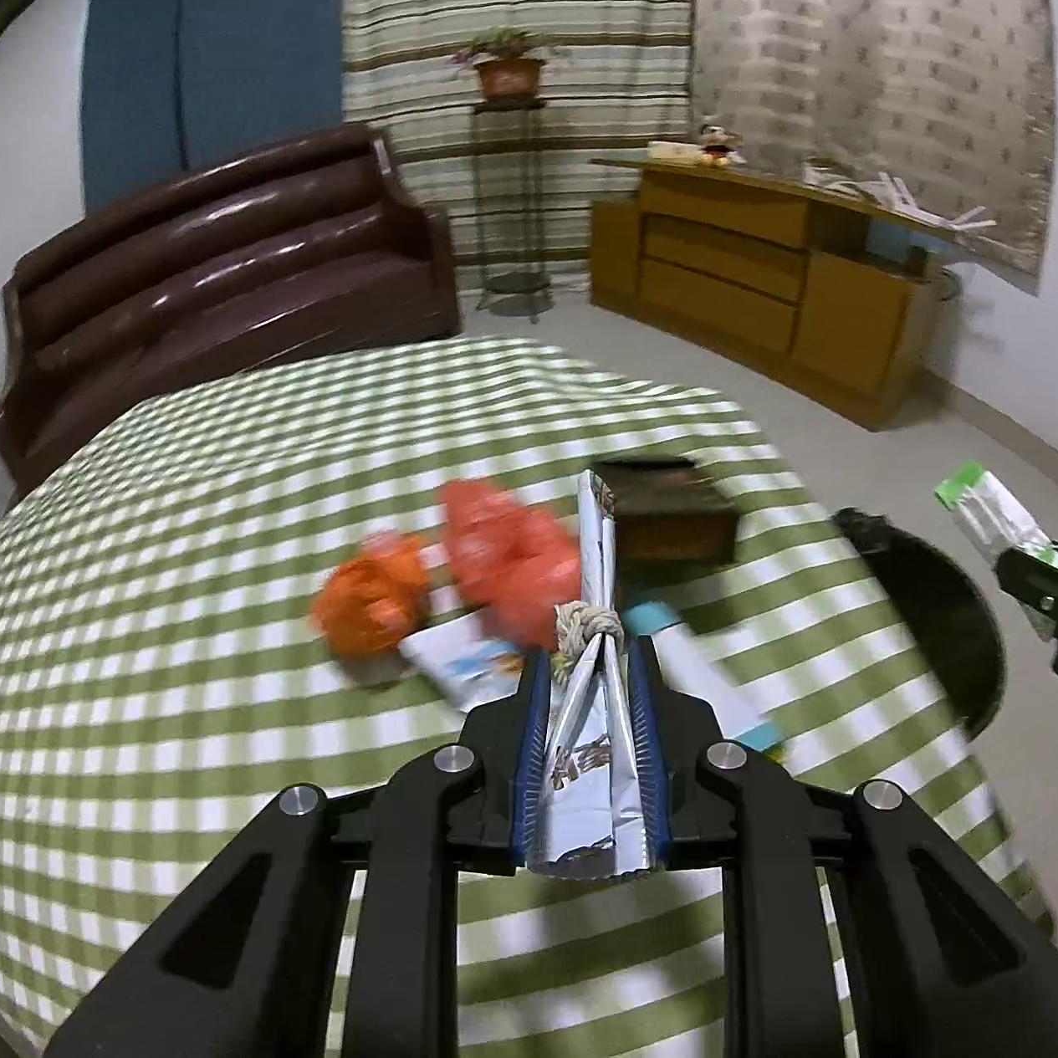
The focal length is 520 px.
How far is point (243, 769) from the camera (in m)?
0.15
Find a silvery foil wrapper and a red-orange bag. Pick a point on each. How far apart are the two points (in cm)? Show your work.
Silvery foil wrapper: pixel (591, 825), depth ~ 7.9 cm
Red-orange bag: pixel (513, 557), depth ~ 18.0 cm
Gap across the image ~ 5.0 cm
Depth gap = 18.0 - 7.9 = 10.1 cm
Straight-line distance = sqrt(gap across the image**2 + depth gap**2) = sqrt(5.0**2 + 10.1**2) = 11.3 cm
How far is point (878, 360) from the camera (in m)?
1.19
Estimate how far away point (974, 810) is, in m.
0.13
